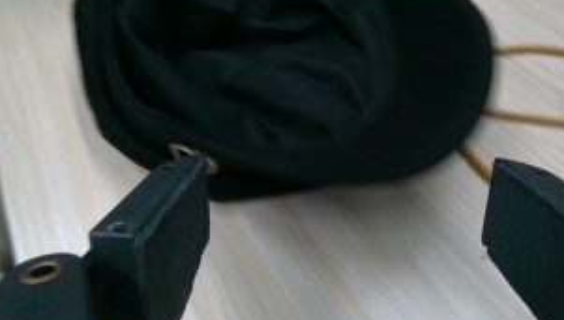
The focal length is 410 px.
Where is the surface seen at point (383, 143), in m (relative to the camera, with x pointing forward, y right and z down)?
(0.205, 0.052, -0.009)

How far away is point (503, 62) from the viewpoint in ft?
0.960

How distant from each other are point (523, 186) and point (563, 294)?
0.022 metres

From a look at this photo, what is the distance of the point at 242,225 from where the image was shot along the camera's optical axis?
22.1 centimetres

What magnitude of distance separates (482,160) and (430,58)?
70 millimetres

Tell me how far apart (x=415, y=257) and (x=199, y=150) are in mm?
120

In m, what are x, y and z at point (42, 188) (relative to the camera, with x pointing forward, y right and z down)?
(0.241, -0.137, 0.016)

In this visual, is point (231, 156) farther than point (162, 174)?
Yes

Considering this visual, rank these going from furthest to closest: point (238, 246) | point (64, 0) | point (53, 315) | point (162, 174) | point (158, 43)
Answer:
point (64, 0) → point (158, 43) → point (238, 246) → point (162, 174) → point (53, 315)

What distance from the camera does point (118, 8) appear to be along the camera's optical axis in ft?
0.756

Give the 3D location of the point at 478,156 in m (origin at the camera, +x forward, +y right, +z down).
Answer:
(0.241, 0.120, -0.002)

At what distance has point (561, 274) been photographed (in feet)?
0.236

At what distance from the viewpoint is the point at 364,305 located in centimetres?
19.2

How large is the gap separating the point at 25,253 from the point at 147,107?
9.7 centimetres

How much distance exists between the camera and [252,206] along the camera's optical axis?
228 millimetres

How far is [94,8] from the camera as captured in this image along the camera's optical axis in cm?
25.3

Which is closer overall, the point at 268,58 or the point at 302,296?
the point at 302,296

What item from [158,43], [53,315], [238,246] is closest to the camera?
[53,315]

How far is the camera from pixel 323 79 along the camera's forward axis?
0.845ft

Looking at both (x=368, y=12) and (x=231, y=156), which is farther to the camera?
(x=368, y=12)

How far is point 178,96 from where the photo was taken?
225mm

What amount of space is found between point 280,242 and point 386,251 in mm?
55

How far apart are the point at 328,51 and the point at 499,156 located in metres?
0.131
